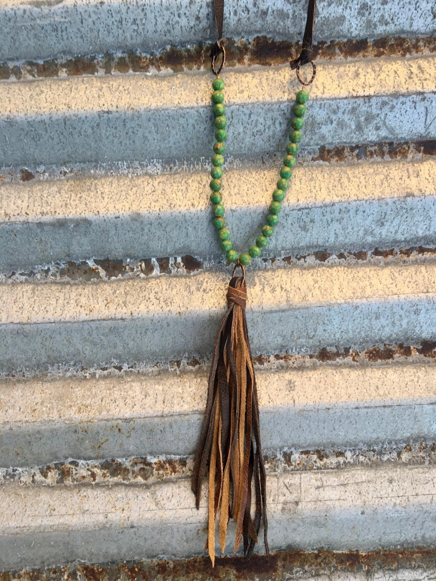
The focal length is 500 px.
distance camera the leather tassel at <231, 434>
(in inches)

About 13in.

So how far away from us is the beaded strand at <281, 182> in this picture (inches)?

About 12in.

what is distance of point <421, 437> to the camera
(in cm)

About 35cm.

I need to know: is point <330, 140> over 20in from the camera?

No.

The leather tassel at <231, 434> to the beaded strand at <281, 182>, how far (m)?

About 0.16m.

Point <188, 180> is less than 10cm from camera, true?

No.

